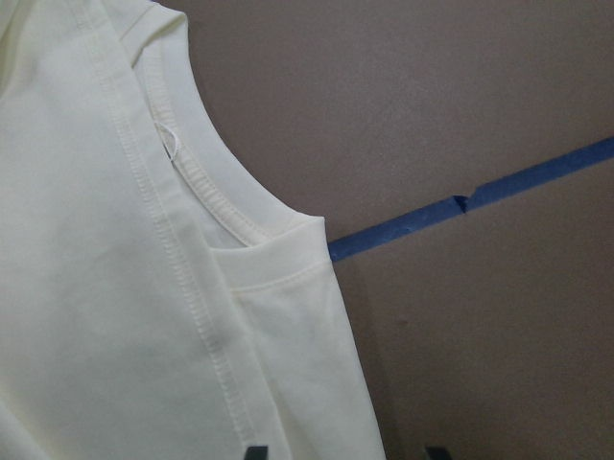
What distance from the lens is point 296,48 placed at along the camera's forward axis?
0.841 feet

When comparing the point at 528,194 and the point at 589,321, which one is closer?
the point at 589,321

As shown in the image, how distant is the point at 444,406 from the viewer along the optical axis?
180 millimetres

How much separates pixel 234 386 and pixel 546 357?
13.1 cm

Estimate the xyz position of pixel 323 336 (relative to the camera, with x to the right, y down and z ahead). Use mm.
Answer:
(7, 47, 194)

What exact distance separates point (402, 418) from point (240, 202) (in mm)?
124

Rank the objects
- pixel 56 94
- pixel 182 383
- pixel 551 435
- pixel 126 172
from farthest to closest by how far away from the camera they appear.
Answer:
pixel 56 94 > pixel 126 172 > pixel 182 383 > pixel 551 435

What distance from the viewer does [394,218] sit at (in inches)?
8.34

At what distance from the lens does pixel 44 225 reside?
0.233 m

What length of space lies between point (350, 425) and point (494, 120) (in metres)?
0.161

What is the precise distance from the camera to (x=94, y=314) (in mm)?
212

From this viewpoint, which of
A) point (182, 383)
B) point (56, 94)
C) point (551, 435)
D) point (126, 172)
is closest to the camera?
point (551, 435)

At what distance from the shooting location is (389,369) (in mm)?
188

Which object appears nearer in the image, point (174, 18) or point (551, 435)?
point (551, 435)

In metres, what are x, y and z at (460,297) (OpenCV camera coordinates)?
(0.067, 0.030, 0.195)

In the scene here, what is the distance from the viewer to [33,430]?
0.196m

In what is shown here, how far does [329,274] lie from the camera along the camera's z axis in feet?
0.667

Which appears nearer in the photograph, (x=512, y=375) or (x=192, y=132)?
(x=512, y=375)

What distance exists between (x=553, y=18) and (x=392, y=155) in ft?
0.400

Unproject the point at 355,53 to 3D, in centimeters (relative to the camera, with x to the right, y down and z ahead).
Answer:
(2.7, -9.9, 25.0)

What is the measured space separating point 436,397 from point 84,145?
22.3cm

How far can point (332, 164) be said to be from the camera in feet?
0.743

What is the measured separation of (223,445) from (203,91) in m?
0.184
